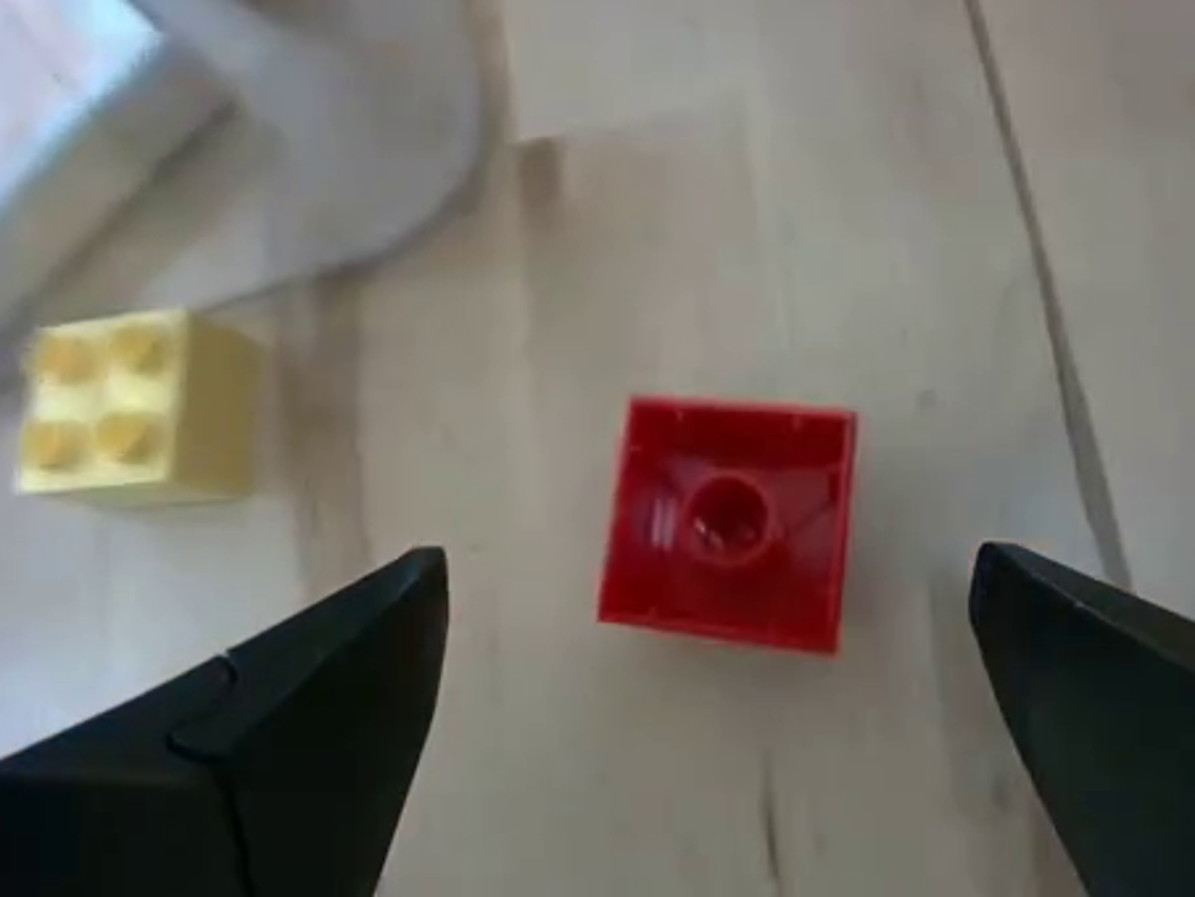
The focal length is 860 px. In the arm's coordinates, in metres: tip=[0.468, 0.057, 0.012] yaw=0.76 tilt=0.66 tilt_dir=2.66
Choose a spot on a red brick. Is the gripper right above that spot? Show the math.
Red brick: at (729, 521)
Spot straight below the gripper: (723, 583)
Gap right in the picture ≈ 0.000 m
Gap up in the picture ≈ 0.009 m
Picture right, in the arm's axes = (cos(yaw), sin(yaw)) = (cos(0.76), sin(0.76)) = (0.725, 0.689)
Picture up, in the arm's axes = (-sin(yaw), cos(yaw)) = (-0.689, 0.725)
Move = gap right × picture right + gap up × picture up = 0.000 × (0.725, 0.689) + 0.009 × (-0.689, 0.725) = (-0.006, 0.007) m
New position = tip + move = (0.468, 0.057) + (-0.006, 0.007) = (0.462, 0.064) m
Length of the move = √((-0.006)² + 0.007²) = 0.009 m
Lined up (within 0.02 m)? 0.009 < 0.02, so yes
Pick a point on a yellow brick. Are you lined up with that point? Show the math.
Yellow brick: at (141, 407)
Spot straight below the gripper: (723, 583)
Gap right in the picture ≈ -0.101 m
Gap up in the picture ≈ 0.032 m
Picture right, in the arm's axes = (cos(yaw), sin(yaw)) = (cos(0.76), sin(0.76)) = (0.725, 0.689)
Picture up, in the arm's axes = (-sin(yaw), cos(yaw)) = (-0.689, 0.725)
Move = gap right × picture right + gap up × picture up = -0.101 × (0.725, 0.689) + 0.032 × (-0.689, 0.725) = (-0.095, -0.046) m
New position = tip + move = (0.468, 0.057) + (-0.095, -0.046) = (0.373, 0.011) m
Length of the move = √((-0.095)² + (-0.046)²) = 0.106 m
Lined up (within 0.02 m)? 0.106 ≥ 0.02, so no
